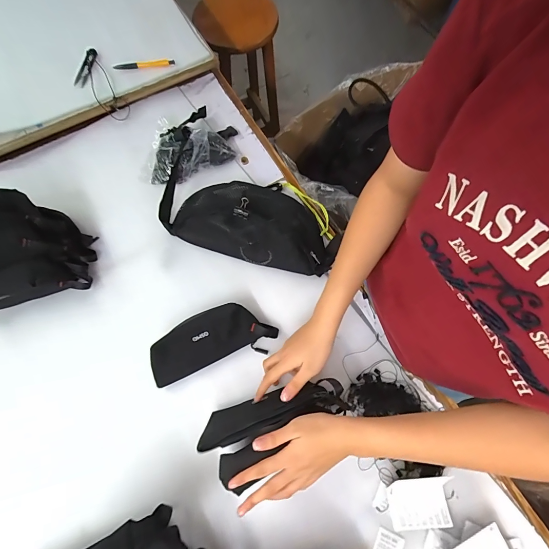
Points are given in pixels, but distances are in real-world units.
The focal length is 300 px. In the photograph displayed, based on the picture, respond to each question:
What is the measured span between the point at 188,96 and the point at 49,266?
0.462m

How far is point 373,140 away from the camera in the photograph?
0.986 meters

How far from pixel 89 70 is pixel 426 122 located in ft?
2.250

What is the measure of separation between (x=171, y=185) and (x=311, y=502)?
23.78 inches

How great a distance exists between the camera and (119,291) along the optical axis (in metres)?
0.548

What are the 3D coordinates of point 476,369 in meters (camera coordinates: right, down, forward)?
(0.199, 0.093, 0.298)

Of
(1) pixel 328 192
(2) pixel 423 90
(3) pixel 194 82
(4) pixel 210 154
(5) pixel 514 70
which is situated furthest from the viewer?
(1) pixel 328 192

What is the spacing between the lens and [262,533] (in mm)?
465

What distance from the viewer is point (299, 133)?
91.2 centimetres

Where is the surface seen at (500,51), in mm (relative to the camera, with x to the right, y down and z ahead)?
(144, -142, 193)

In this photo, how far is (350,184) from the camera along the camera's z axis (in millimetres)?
1031

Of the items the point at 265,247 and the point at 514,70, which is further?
the point at 265,247

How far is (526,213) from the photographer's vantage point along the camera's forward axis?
199mm

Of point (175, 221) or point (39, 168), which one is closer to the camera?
point (175, 221)

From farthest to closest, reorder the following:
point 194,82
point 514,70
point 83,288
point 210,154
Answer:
point 194,82
point 210,154
point 83,288
point 514,70

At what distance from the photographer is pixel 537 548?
1.450ft

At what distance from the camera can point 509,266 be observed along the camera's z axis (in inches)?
8.44

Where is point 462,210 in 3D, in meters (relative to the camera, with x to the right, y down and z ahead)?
(0.142, -0.049, 0.229)

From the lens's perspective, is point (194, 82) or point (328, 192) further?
point (328, 192)

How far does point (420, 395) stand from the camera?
507mm

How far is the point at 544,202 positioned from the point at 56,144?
0.799 m

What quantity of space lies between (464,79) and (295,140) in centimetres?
75.2

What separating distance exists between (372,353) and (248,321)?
222 mm
